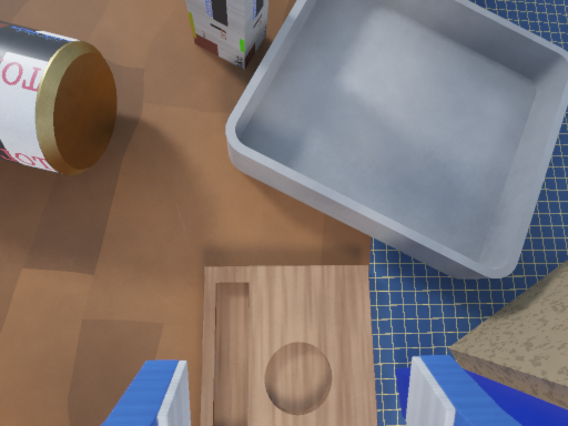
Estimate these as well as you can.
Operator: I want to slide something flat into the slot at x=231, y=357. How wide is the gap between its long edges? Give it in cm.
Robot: 1.8 centimetres
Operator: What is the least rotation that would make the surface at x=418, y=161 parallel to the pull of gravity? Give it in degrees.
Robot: 90 deg
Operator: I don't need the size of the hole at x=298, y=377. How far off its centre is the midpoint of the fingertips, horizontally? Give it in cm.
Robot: 2.0 centimetres
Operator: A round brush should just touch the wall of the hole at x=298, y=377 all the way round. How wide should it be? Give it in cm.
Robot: 3.6 centimetres
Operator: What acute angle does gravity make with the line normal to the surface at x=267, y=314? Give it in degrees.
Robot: 0 deg
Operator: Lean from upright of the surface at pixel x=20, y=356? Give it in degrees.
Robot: 90 deg
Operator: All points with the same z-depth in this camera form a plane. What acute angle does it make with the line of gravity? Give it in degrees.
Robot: 77 deg
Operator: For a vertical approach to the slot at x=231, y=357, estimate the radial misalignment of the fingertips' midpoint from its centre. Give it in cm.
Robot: 2.5 centimetres
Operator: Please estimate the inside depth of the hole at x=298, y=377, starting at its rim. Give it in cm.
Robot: 0.6 centimetres
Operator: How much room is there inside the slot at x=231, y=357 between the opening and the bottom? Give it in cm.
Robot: 0.6 centimetres
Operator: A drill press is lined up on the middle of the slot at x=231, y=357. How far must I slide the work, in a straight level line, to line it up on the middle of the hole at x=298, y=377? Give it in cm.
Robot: 3.7 centimetres
